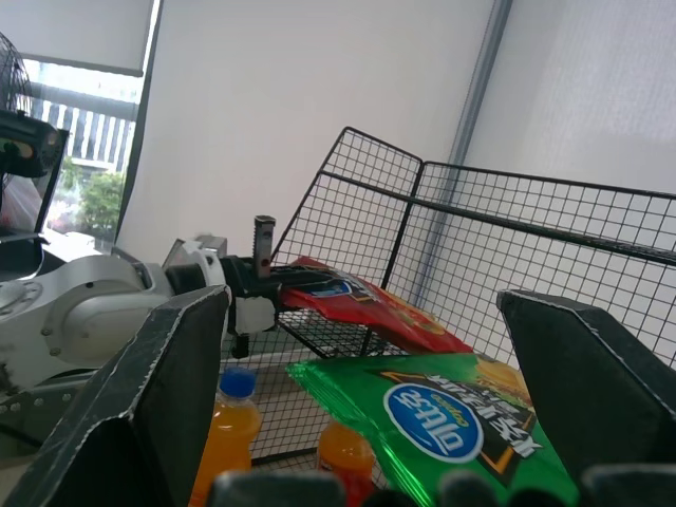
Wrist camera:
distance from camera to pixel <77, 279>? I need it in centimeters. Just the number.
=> 24.1
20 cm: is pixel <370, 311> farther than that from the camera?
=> yes
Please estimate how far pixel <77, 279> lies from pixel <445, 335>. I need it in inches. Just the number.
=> 10.6
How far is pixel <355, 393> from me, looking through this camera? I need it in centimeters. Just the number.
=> 22.1
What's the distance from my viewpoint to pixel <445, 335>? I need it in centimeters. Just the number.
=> 34.8
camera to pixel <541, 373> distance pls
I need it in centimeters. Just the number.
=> 8.5
